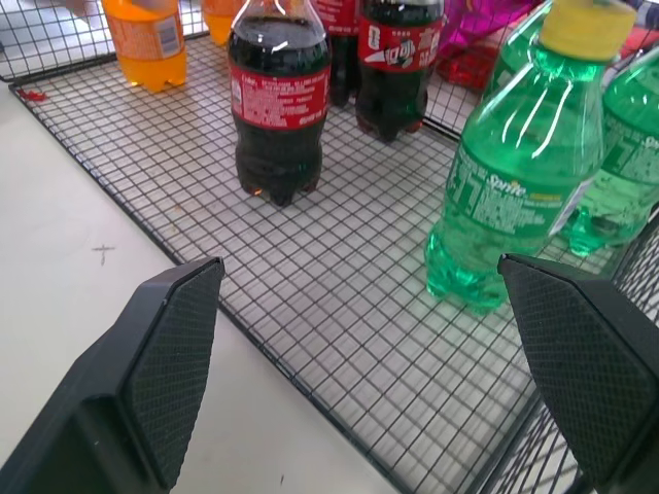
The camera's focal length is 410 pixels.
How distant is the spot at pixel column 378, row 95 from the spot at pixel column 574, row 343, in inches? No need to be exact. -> 11
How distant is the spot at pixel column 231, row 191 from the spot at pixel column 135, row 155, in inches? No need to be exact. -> 4
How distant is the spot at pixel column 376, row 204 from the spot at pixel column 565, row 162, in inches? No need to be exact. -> 6
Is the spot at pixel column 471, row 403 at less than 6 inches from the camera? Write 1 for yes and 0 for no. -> 0
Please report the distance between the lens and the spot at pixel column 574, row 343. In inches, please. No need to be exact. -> 3
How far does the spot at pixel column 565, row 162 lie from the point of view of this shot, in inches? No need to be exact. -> 7
